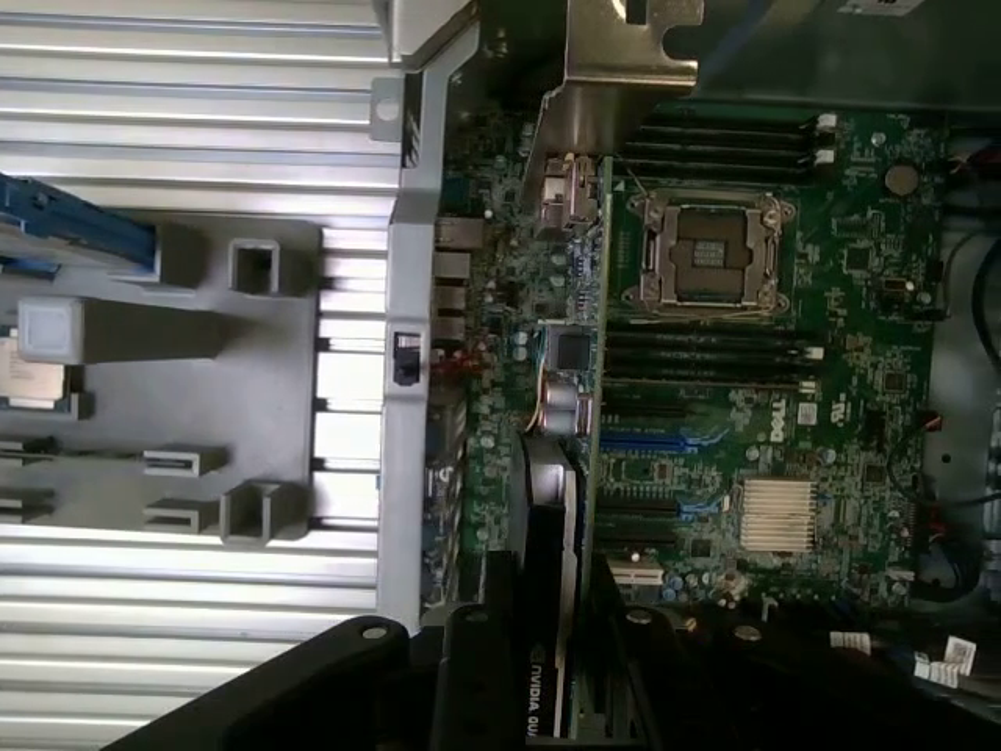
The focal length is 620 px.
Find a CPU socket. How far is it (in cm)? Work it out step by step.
Pixel: (710, 241)
Edges: (643, 249), (777, 257)
Span in pixels = √((777 − 643)² + (257 − 249)²) = 134 px
Physical span ≈ 8.1 cm
Depth = focal length × physical span ÷ span in pixels = 620 × 8.1 ÷ 134 = 37.5 cm
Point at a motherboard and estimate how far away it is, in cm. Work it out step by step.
Pixel: (713, 319)
Edges: (678, 601), (694, 105)
Span in pixels = √((694 − 678)² + (601 − 105)²) = 496 px
Physical span ≈ 30.0 cm
Depth = focal length × physical span ÷ span in pixels = 620 × 30.0 ÷ 496 = 37.5 cm
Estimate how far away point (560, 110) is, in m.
0.13
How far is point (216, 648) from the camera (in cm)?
41.3
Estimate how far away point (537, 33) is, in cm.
30.2
